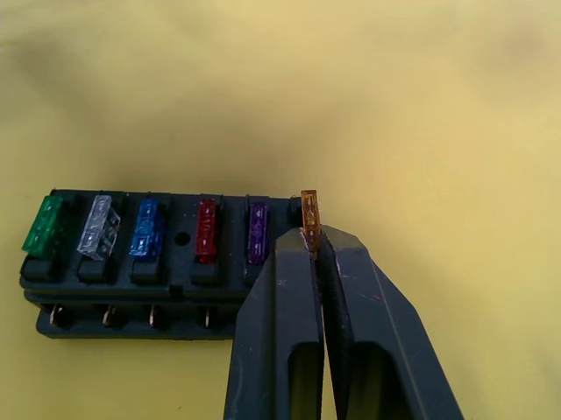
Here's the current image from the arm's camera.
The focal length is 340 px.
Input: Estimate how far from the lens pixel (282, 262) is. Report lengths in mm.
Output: 72 millimeters
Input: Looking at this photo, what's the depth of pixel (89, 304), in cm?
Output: 10.6 centimeters
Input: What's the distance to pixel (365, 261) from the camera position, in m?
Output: 0.074 meters
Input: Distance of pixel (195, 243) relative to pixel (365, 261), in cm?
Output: 5.9 centimeters
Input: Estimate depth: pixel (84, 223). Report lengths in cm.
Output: 11.0 centimeters
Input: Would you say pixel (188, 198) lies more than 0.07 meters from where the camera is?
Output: Yes
